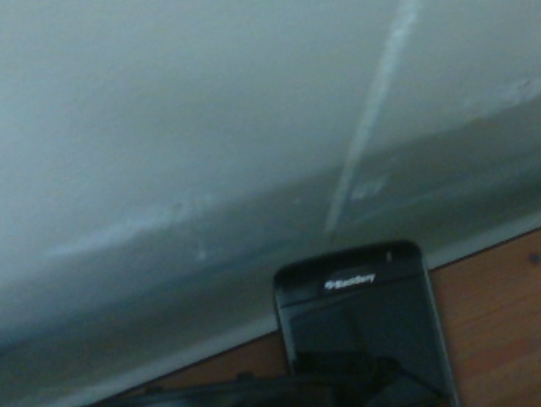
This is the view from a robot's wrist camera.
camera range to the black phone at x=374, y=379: 0.341m
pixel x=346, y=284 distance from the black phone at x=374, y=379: 0.033m
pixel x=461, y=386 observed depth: 0.348m
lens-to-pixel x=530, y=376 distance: 0.348m
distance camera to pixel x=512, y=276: 0.354m
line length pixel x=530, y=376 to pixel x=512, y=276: 0.035m
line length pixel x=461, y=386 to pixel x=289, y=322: 0.064m
